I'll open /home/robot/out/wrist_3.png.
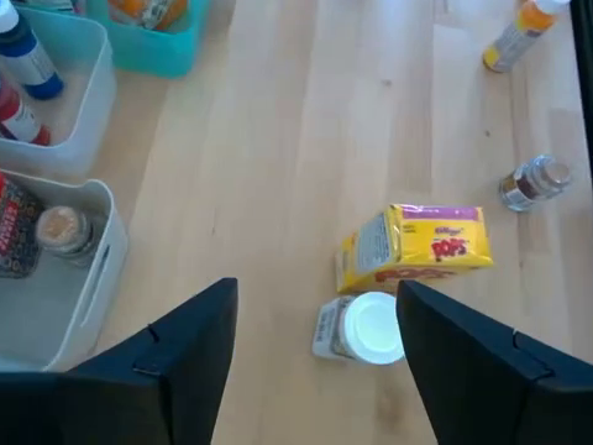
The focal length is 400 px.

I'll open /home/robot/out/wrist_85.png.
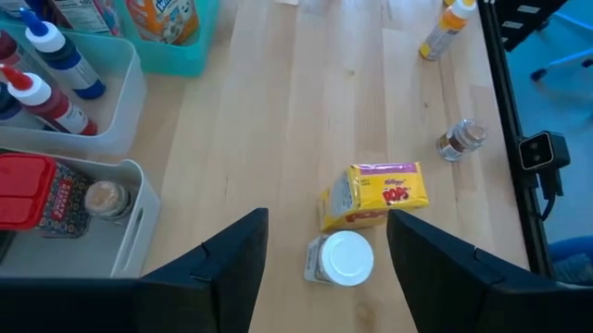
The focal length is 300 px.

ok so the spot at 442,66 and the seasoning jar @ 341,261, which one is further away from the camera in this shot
the spot at 442,66
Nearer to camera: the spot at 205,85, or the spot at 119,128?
the spot at 119,128
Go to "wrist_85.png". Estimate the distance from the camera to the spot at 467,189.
0.410m
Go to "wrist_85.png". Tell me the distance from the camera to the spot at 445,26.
0.424m
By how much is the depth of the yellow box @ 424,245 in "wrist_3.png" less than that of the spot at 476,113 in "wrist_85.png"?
0.203m
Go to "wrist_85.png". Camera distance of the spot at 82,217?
0.314m
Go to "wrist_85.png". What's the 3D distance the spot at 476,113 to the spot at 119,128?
0.489m
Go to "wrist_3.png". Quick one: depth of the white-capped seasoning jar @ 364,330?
0.250m
